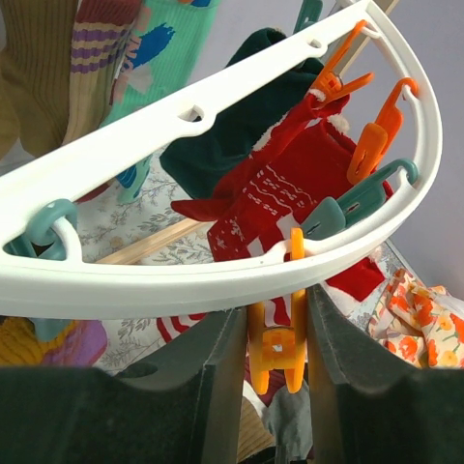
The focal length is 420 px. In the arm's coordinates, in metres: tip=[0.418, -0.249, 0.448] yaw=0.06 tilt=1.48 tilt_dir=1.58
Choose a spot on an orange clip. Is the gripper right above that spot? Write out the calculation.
Orange clip: at (275, 342)
Where the gripper would land: (278, 288)
Offset right in the image ≈ -0.003 m
Offset up in the image ≈ -0.023 m
Image right, in the arm's axes = (cos(yaw), sin(yaw)) = (cos(0.06), sin(0.06)) = (0.998, 0.060)
Image up, in the arm's axes = (-sin(yaw), cos(yaw)) = (-0.060, 0.998)
Move = offset right × image right + offset up × image up = -0.003 × (0.998, 0.060) + (-0.023) × (-0.060, 0.998) = (-0.002, -0.023) m
Target = tip + move = (0.418, -0.249) + (-0.002, -0.023) = (0.416, -0.272) m
Distance to move = √((-0.002)² + (-0.023)²) = 0.023 m
Lined up (within 0.02 m)? 0.023 ≥ 0.02, so no
